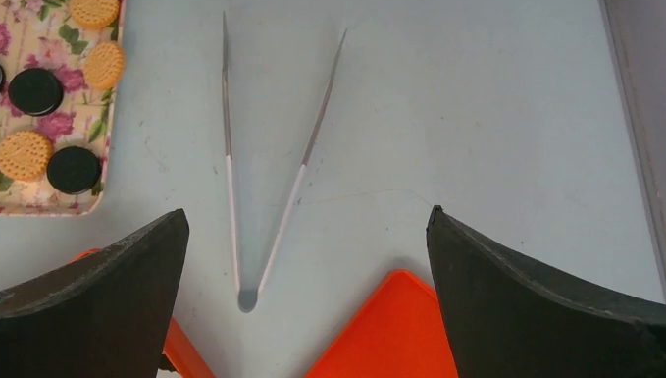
Which one is closer up, pixel [12, 341] or pixel [243, 343]? Reply in plain English. Answer: For pixel [12, 341] versus pixel [243, 343], closer to the camera is pixel [12, 341].
Which one is closer up, pixel [496, 314] or pixel [487, 134]? Reply in plain English. Answer: For pixel [496, 314] versus pixel [487, 134], closer to the camera is pixel [496, 314].
Which one is closer up, pixel [119, 156] or pixel [473, 58]? Reply in plain English. Answer: For pixel [119, 156] versus pixel [473, 58], closer to the camera is pixel [119, 156].
Estimate the camera's range to pixel [154, 36]. Reply in plain English. Answer: Pixel [154, 36] lies at roughly 42.7 cm from the camera.
